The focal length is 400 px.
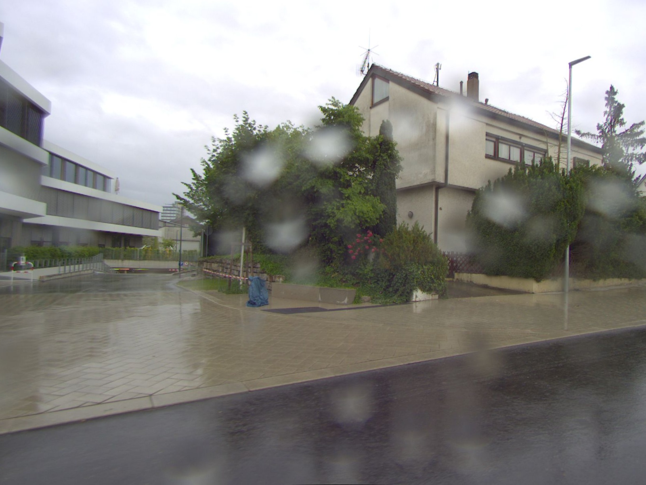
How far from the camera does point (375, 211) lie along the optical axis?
12.0 meters

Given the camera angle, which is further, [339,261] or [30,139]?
[30,139]

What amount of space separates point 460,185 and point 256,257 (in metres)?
8.92

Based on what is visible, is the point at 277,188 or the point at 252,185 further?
the point at 277,188

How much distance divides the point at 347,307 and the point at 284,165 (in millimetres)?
6191

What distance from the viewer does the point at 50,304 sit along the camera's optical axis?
33.8 feet

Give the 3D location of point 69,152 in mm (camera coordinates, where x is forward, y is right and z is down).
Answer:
(53587, -32883, -11241)

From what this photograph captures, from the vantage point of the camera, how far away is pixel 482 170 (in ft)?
54.9

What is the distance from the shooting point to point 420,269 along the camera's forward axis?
1094 centimetres

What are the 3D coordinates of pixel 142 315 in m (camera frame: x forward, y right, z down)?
(8.36, -3.69, 1.45)

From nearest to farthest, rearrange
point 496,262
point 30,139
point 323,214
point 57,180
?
point 323,214 < point 496,262 < point 30,139 < point 57,180

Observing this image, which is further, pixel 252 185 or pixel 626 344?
pixel 626 344

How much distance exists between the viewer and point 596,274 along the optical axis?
49.7 ft

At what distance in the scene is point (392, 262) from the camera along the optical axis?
37.4 feet

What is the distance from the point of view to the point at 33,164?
34.0m

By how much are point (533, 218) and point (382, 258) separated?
19.1 ft

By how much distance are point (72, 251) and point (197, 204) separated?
2561 cm

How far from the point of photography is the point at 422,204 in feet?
53.0

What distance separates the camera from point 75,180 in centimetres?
5613

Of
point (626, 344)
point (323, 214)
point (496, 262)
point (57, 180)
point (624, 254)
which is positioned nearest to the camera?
point (323, 214)

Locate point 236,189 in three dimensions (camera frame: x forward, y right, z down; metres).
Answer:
(13.34, -2.84, -1.68)

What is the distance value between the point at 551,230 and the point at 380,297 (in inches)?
268

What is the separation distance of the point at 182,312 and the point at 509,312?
34.8 ft
